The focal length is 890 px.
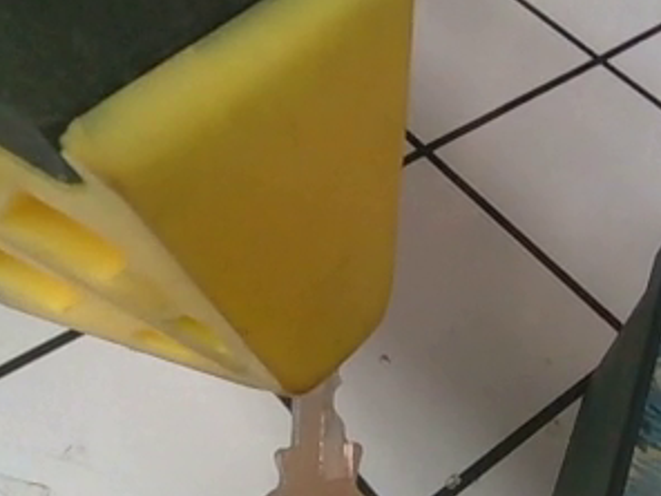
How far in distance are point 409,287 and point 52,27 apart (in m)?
0.227

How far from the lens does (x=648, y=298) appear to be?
0.197 m

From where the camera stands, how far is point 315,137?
0.223 ft

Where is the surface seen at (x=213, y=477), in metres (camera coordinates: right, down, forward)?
(-0.030, 0.060, 0.230)

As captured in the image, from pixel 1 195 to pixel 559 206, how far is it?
0.858 ft

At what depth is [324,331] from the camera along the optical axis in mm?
81

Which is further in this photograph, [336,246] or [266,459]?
[266,459]

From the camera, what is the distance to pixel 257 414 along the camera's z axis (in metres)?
0.243

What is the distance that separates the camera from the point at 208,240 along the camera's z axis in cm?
6.4

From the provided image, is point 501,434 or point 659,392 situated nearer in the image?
point 659,392

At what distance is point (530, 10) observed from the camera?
38.0 cm

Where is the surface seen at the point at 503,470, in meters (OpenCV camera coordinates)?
(0.047, 0.061, 0.240)

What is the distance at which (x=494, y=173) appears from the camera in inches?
12.31

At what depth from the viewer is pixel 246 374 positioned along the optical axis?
0.082 metres

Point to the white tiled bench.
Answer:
[577, 148]

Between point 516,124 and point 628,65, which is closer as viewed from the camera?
point 516,124

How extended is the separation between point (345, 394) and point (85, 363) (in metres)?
0.073

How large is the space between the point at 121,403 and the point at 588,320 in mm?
143
